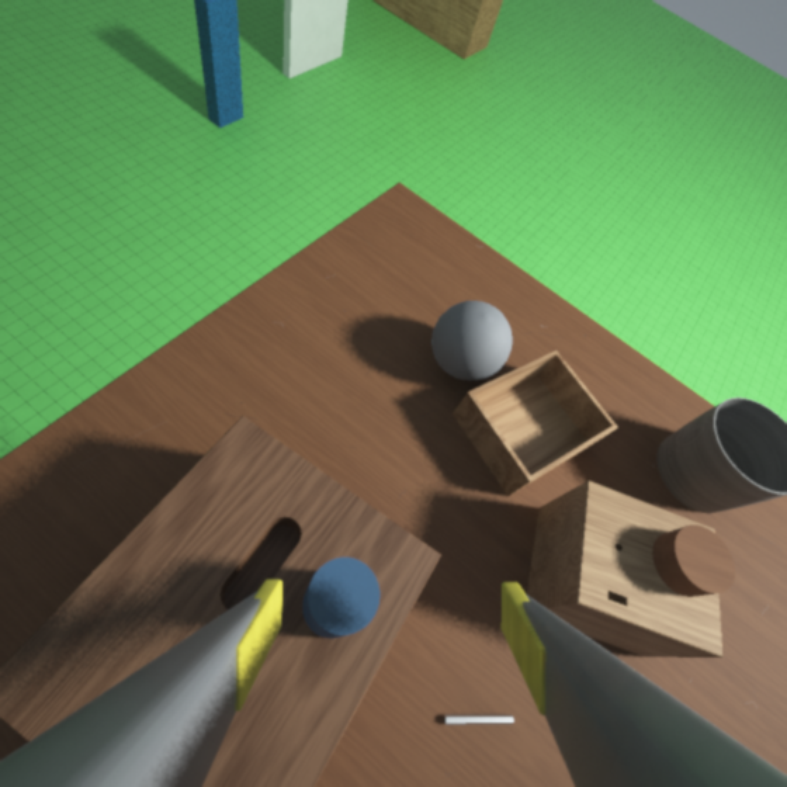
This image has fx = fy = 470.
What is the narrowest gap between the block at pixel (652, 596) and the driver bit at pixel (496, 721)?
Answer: 5.3 cm
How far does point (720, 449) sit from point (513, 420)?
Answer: 13.0 cm
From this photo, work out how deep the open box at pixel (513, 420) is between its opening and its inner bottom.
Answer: 3.0 cm
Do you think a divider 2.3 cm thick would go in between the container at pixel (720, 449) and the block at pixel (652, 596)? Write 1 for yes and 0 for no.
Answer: 1
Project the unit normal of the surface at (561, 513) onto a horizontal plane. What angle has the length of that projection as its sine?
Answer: 90 degrees
